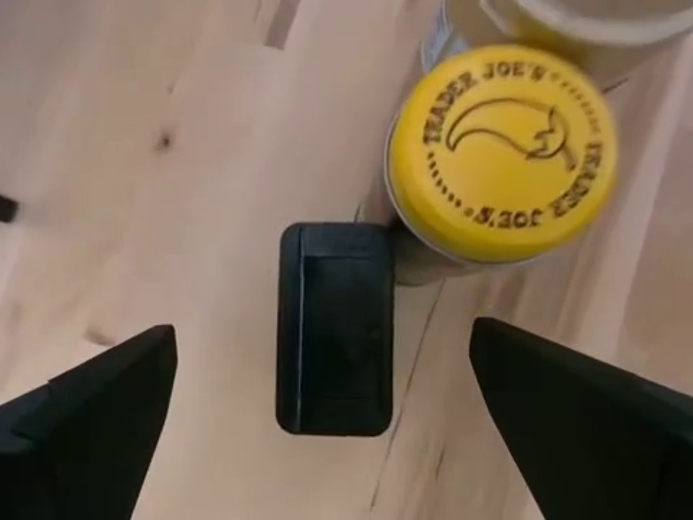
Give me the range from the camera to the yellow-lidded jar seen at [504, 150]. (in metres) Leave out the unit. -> 0.099
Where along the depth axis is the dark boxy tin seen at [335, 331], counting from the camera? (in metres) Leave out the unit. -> 0.124
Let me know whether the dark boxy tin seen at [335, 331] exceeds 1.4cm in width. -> yes
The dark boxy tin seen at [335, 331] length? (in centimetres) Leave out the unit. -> 5.6
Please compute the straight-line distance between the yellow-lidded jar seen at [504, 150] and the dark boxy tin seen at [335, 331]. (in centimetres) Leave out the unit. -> 5.9
